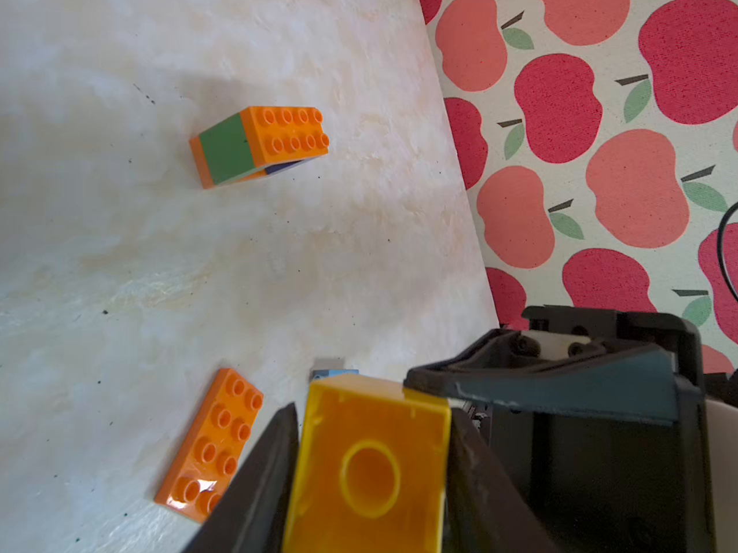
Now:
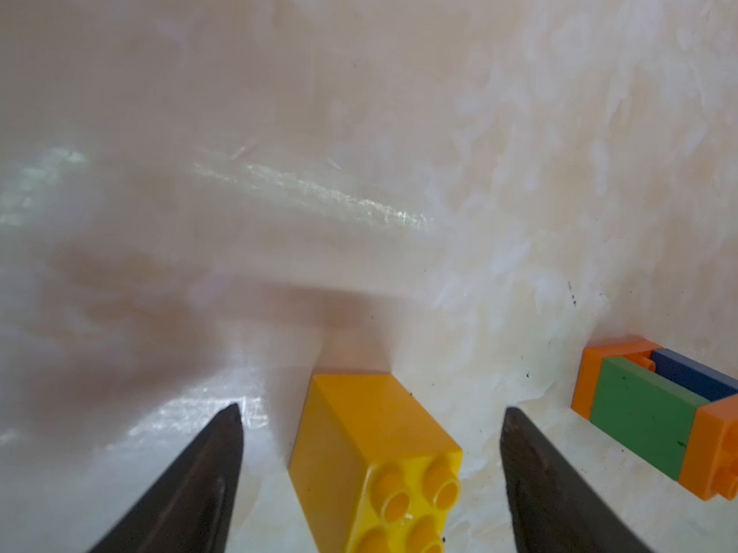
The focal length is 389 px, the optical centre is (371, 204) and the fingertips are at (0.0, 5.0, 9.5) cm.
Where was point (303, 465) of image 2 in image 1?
out of view
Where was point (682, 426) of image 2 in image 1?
[239, 130]
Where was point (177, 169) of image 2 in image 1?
out of view
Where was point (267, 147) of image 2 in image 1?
out of view
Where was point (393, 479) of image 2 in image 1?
out of view
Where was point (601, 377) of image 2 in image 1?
[204, 149]
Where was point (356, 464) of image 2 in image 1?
out of view
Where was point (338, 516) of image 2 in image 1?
out of view
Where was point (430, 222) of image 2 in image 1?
out of view
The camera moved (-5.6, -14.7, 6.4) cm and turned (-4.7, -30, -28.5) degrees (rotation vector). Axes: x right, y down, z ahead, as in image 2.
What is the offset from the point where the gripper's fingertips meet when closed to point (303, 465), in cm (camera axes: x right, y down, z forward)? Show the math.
Match in image 1: out of view, so can't triangulate
Estimated depth ~ 11.9 cm
Right of the camera ~ -2.1 cm
Down from the camera ~ 7.5 cm
Offset = (right, down, depth) - fingertips = (-2.1, 7.5, 11.9) - (0.0, 5.0, 9.5) = (-2.1, 2.5, 2.4) cm
If I closed now, would that point be between the fingertips? no
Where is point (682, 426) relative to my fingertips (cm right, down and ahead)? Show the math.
Match in image 1: (239, 130)
Lens distortion: small
Corrected for the turn = (239, 130) rotated by (4.7, 30, 28.5) degrees = (500, 94)
Parallax in y = 94 - 426 = -332 px
Pixels from centre = 94 - 204 = -110 px
Depth = (focal length * move down - pixels from centre * move ahead) / parallax = (389 * (-14.7) - (-110) * 6.4) / (-332) = (-5718.3 - (-704)) / (-332) = -5014.3 / (-332) = 15.1 cm
Right of the camera ~ 12.1 cm
Down from the camera ~ 8.1 cm
Offset = (right, down, depth) - fingertips = (12.1, 8.1, 15.1) - (0.0, 5.0, 9.5) = (12.1, 3.1, 5.6) cm
If I closed now, would that point be between the fingertips? no
